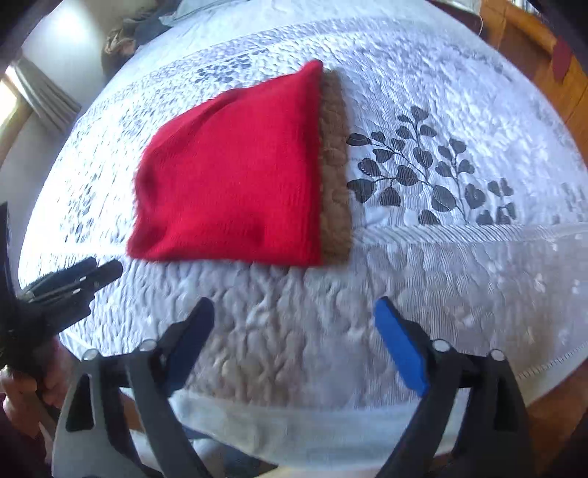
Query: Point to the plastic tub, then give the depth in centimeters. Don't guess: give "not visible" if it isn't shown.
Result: not visible
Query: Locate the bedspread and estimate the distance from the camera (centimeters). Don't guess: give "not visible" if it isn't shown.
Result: <459, 257>, 17 centimetres
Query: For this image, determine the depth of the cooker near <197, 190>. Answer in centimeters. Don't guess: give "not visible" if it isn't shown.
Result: not visible
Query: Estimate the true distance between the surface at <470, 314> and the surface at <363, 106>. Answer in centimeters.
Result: I get 27 centimetres.
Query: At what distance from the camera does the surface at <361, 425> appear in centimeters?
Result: I'd say 14 centimetres.
